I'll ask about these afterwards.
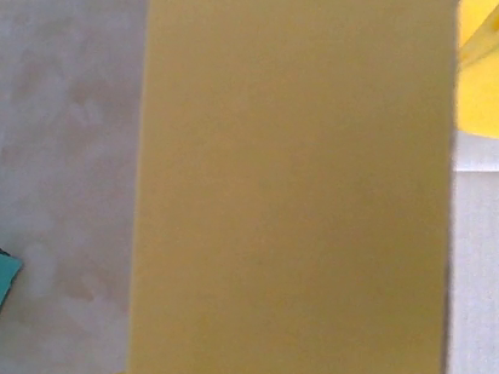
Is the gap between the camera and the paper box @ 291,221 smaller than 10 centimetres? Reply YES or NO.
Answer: YES
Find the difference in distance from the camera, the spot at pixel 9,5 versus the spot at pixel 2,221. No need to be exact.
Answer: 5 centimetres
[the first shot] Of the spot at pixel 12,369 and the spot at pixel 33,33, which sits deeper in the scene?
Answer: the spot at pixel 33,33
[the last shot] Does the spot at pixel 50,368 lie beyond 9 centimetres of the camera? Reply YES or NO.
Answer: YES
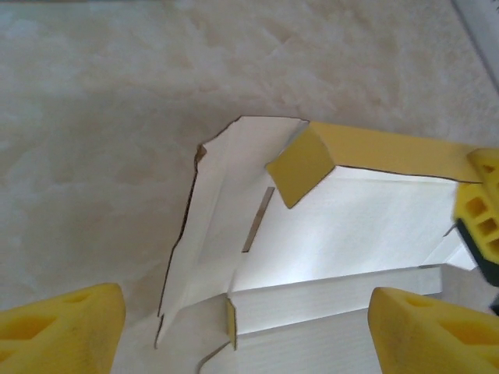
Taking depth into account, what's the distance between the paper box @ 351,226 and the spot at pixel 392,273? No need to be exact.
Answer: 13 centimetres
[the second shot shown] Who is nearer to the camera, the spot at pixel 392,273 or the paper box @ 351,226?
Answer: the paper box @ 351,226
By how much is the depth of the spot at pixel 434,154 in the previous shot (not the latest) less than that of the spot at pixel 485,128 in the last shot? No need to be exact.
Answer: 45 centimetres
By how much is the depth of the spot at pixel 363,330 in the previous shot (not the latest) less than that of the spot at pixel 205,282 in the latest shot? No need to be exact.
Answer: 15 centimetres
